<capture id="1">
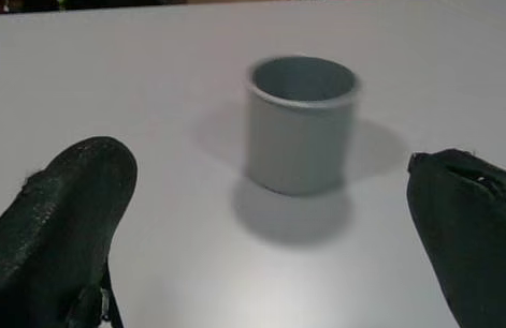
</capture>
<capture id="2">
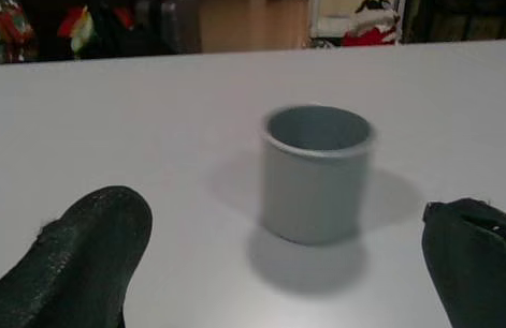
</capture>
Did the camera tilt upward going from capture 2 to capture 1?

No.

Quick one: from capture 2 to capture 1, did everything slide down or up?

Up.

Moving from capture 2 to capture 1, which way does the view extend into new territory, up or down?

Down.

